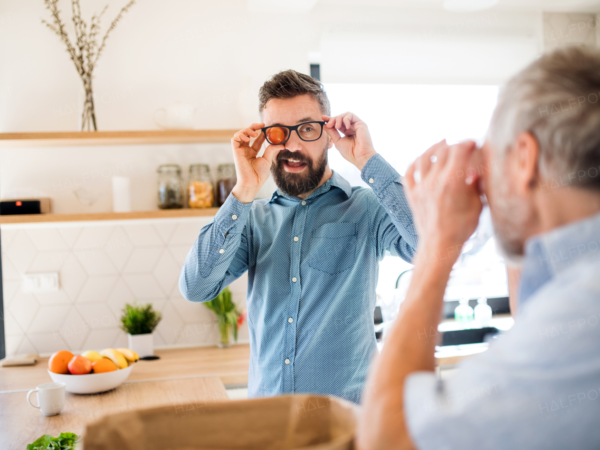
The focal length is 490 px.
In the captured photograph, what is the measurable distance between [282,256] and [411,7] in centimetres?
208

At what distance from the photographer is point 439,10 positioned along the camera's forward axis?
2.96 metres

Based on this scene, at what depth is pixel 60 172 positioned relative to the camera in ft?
8.32

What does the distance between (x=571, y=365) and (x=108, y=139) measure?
2.32m

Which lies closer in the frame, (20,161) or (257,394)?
(257,394)

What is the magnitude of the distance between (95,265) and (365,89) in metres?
1.83

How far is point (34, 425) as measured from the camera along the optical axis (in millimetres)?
1536

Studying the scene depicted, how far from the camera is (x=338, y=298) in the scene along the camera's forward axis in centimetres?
148

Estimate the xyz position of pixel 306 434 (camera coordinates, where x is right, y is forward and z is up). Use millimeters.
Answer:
(8, 591, -254)

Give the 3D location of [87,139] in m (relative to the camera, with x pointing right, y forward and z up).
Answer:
(-1.04, 2.37, 0.42)

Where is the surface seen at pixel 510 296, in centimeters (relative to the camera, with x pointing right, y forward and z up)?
(44, 102, -15)

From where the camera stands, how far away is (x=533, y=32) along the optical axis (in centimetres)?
308

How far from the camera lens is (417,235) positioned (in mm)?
1333

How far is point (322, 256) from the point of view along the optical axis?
151 cm

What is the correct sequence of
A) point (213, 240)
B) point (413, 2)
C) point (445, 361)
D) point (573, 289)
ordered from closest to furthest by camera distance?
1. point (573, 289)
2. point (213, 240)
3. point (445, 361)
4. point (413, 2)

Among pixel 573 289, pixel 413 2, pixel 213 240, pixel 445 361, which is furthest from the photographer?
pixel 413 2

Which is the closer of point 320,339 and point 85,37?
point 320,339

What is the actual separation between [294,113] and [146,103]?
1.38 meters

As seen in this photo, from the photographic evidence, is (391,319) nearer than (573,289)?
No

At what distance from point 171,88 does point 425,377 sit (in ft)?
7.99

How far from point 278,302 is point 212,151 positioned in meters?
1.43

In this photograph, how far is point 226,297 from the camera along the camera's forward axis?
2.58 meters

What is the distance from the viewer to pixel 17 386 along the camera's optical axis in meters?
1.99
